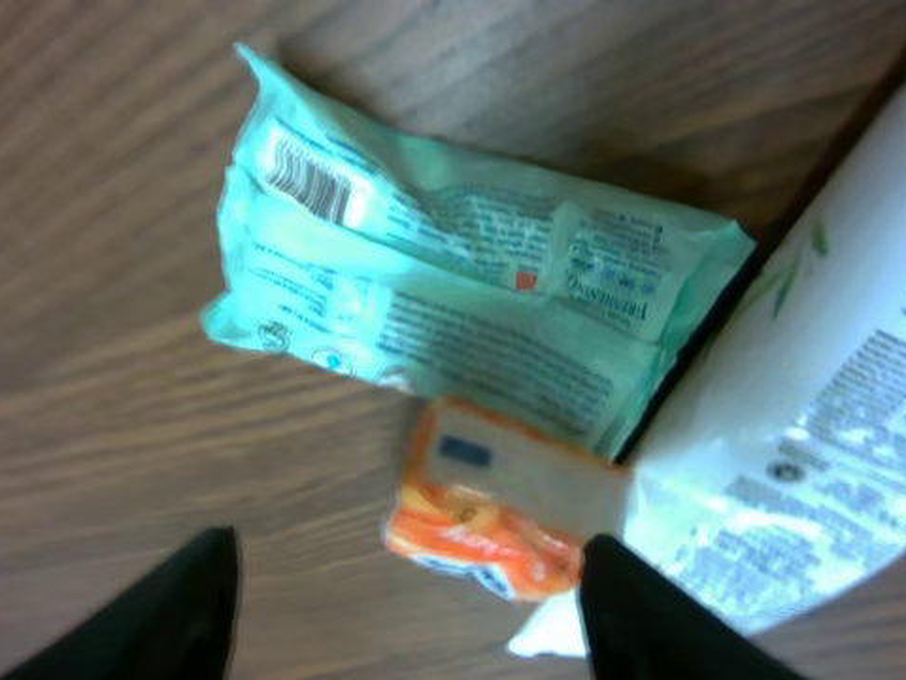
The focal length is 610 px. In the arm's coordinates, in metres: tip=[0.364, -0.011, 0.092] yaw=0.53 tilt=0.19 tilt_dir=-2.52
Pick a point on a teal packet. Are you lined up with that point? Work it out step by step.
Teal packet: pixel (444, 271)
Where the gripper would land: (464, 357)
Offset right in the image ≈ -0.006 m
Offset up in the image ≈ 0.023 m
Image right, in the arm's axes = (cos(yaw), sin(yaw)) = (cos(0.53), sin(0.53)) = (0.863, 0.506)
Image up, in the arm's axes = (-sin(yaw), cos(yaw)) = (-0.506, 0.863)
Move = offset right × image right + offset up × image up = -0.006 × (0.863, 0.506) + 0.023 × (-0.506, 0.863) = (-0.017, 0.017) m
New position = tip + move = (0.364, -0.011) + (-0.017, 0.017) = (0.347, 0.006) m
Length of the move = √((-0.017)² + 0.017²) = 0.024 m
Lined up (within 0.02 m)? 0.024 ≥ 0.02, so no
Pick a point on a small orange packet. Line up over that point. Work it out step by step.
Small orange packet: pixel (506, 497)
Where the gripper would land: (464, 357)
Offset right in the image ≈ 0.014 m
Offset up in the image ≈ -0.030 m
Image right, in the arm's axes = (cos(yaw), sin(yaw)) = (cos(0.53), sin(0.53)) = (0.863, 0.506)
Image up, in the arm's axes = (-sin(yaw), cos(yaw)) = (-0.506, 0.863)
Move = offset right × image right + offset up × image up = 0.014 × (0.863, 0.506) + (-0.030) × (-0.506, 0.863) = (0.027, -0.019) m
New position = tip + move = (0.364, -0.011) + (0.027, -0.019) = (0.391, -0.030) m
Length of the move = √(0.027² + (-0.019)²) = 0.033 m
Lined up already (within 0.02 m)? 0.033 ≥ 0.02, so no
